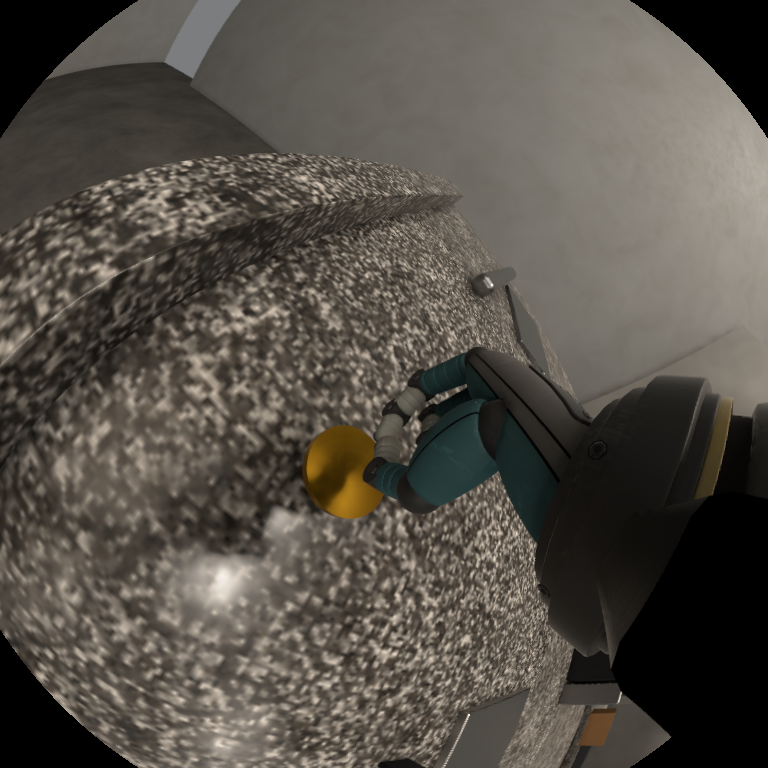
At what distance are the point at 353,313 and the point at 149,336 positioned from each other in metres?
0.188

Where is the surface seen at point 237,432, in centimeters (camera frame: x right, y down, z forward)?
(-9.2, 3.1, 15.4)

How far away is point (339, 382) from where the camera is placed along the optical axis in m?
0.225

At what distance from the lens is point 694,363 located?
3.982 ft

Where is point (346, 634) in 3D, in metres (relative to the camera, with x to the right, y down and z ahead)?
(-0.027, 0.179, 0.137)

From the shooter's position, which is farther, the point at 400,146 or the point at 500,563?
the point at 400,146

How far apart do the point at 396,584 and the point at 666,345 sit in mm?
2735

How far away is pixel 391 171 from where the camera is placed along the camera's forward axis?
0.386 meters

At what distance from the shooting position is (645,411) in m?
0.030

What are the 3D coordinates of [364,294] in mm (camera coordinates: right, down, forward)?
(-22, -99, 292)

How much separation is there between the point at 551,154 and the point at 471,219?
31.42 inches

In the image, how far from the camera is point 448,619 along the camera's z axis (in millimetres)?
196

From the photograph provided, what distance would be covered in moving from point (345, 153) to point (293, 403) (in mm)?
2349

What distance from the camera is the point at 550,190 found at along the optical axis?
4.221 feet

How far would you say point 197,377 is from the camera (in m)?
0.147

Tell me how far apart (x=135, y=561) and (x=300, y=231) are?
0.284 meters

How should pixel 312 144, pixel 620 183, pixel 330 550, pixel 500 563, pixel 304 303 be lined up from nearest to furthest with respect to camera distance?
pixel 330 550 < pixel 304 303 < pixel 500 563 < pixel 620 183 < pixel 312 144

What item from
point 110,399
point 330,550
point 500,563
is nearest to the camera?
point 110,399

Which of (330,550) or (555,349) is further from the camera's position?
(555,349)

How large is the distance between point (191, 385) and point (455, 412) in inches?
6.11

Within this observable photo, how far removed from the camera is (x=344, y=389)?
0.740ft

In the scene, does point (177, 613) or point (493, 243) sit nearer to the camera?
point (177, 613)

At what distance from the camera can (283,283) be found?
8.73 inches
